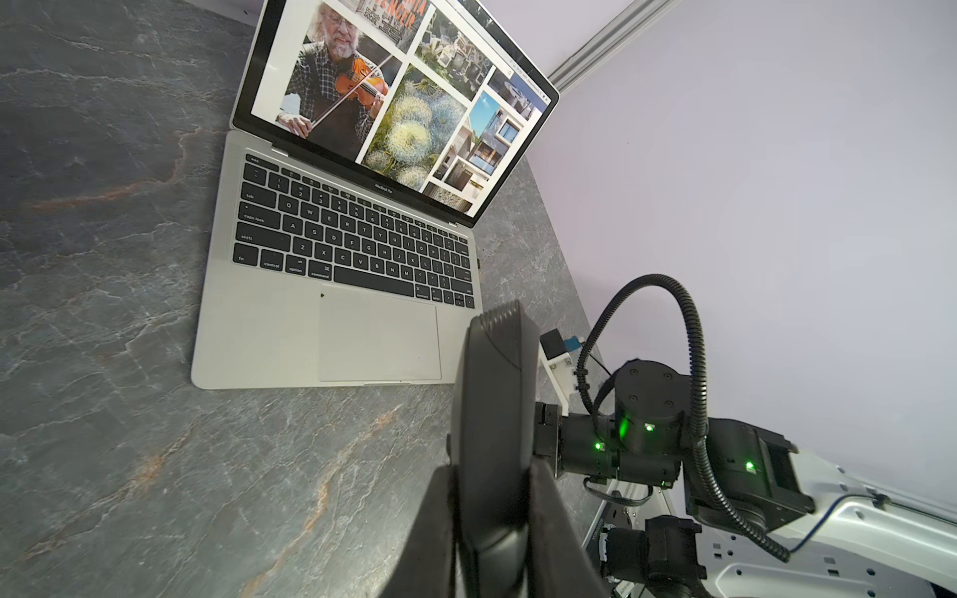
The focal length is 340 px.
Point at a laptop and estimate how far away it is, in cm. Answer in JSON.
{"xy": [394, 106], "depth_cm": 34.8}
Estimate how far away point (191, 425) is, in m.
0.230
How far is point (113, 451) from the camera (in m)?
0.202
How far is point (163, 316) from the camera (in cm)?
23.6
